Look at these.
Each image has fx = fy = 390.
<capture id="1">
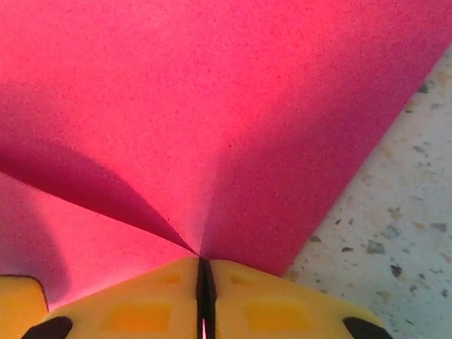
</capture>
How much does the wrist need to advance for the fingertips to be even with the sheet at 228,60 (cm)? 1.0 centimeters in the pointing direction.
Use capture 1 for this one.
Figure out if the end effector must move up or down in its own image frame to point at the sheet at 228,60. Shift up, then it points at the sheet at 228,60.
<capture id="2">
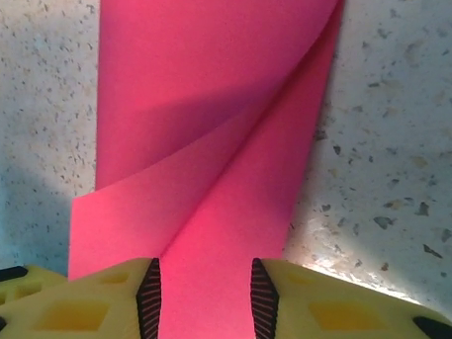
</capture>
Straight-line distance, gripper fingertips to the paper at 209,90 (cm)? It's 5.7 centimeters.
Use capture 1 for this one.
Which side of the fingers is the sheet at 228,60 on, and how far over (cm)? That's 0.4 centimeters to the right.
